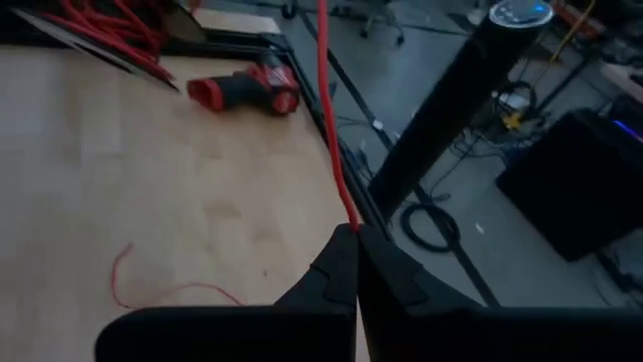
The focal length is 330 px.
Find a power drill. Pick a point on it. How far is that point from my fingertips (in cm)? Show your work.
Where the fingertips would meet: at (356, 237), depth ≈ 10.9 cm
Power drill: at (262, 86), depth ≈ 52.4 cm
Forward = object depth - fingertip depth = 52.4 - 10.9 = 41.5 cm
Right of the fingertips ≈ -11.0 cm
Down from the fingertips ≈ -17.2 cm
Straight-line distance = √(forward² + right² + down²) = √(41.5² + (-11.0)² + (-17.2)²) = 46.3 cm
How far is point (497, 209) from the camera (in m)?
1.877
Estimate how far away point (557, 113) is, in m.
2.364
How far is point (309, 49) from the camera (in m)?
2.339
